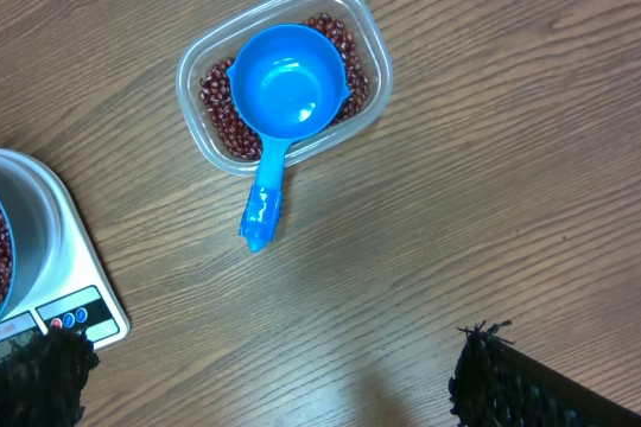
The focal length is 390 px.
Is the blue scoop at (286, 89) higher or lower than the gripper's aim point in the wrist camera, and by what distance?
Up by 30 mm.
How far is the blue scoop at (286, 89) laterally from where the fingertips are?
Right by 7 mm.
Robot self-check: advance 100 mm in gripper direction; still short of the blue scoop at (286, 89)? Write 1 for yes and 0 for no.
1
